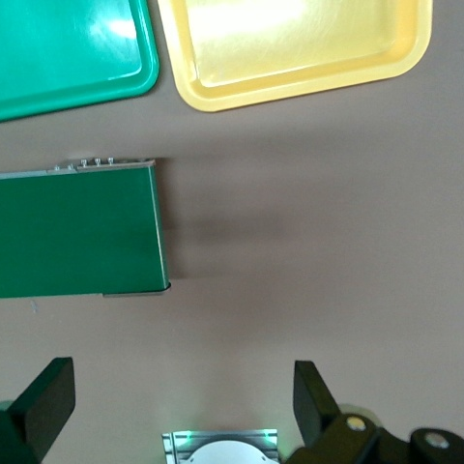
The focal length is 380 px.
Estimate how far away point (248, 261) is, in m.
0.509
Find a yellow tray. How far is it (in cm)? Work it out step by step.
Location: (239, 52)
Edge pixels: (170, 55), (421, 55)
Size in pixels = 421 - 170 = 251 px
True size ≈ 26.1 cm
Depth = focal length * true size / size in pixels = 380 * 26.1 / 251 = 39.5 cm
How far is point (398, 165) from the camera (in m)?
0.454
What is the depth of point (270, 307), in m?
0.538
